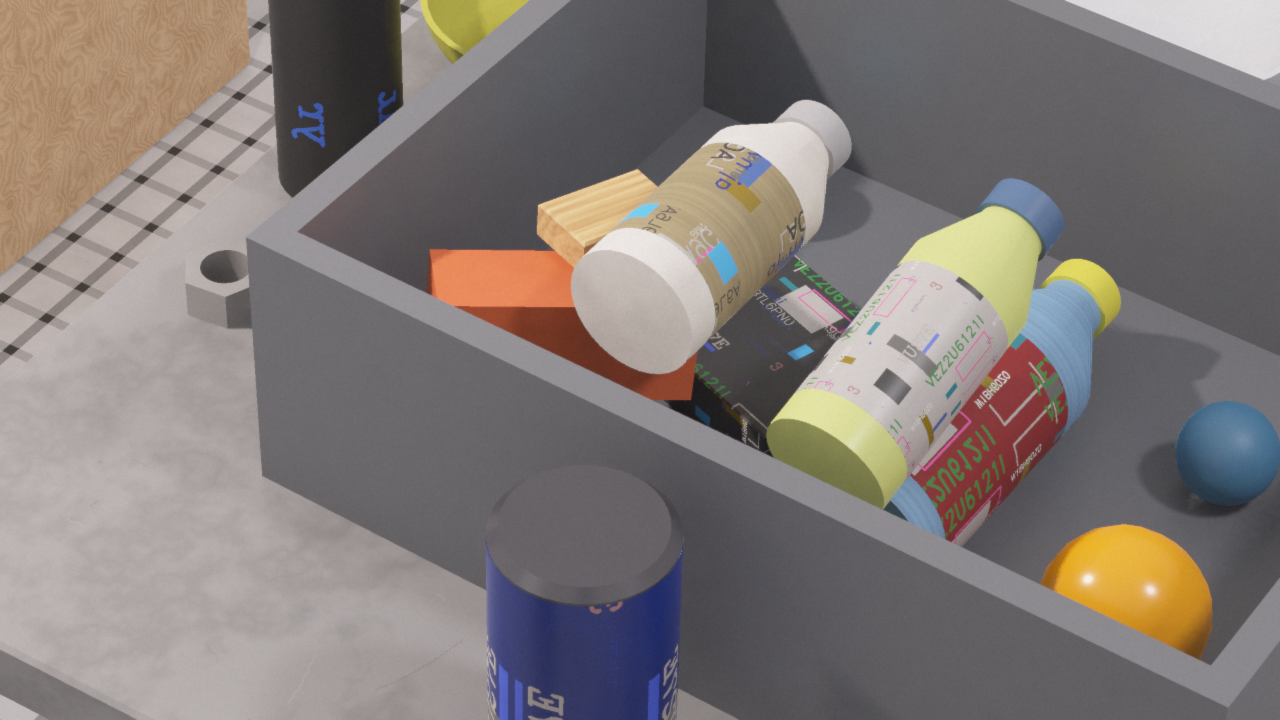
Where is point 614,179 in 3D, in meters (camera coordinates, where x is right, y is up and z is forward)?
(-0.010, 0.069, 1.424)

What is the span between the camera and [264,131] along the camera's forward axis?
3094 mm

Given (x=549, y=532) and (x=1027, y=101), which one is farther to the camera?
(x=1027, y=101)

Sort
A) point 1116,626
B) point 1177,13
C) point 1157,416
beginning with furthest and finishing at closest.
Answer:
point 1177,13
point 1157,416
point 1116,626

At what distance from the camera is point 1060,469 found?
4.720ft

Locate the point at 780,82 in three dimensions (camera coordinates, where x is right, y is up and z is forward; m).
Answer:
(0.059, 0.117, 1.567)

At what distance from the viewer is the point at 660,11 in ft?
5.027

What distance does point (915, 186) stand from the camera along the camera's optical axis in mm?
1555

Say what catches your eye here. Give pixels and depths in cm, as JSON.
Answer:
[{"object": "nut", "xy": [211, 286], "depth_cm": 148.8}]

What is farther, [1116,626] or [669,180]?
[669,180]

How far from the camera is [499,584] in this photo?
1236 millimetres

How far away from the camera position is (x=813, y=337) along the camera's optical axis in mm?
1450

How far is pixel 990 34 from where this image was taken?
1.483m

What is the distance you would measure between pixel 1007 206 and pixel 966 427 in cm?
8.3

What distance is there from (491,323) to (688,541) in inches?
5.24

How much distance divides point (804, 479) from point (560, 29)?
27.8cm

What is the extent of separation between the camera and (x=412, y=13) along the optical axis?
10.559 ft

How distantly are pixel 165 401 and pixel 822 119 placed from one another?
0.281 m
